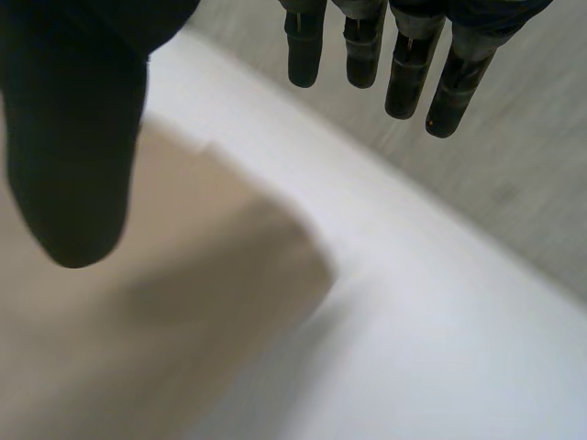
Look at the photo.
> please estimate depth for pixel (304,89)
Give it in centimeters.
70.8 cm
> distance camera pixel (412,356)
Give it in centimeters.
39.3 cm
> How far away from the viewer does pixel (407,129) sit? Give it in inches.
24.1 in
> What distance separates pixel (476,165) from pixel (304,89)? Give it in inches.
13.6 in
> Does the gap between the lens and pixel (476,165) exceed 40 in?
no
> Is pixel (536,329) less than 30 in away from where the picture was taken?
yes
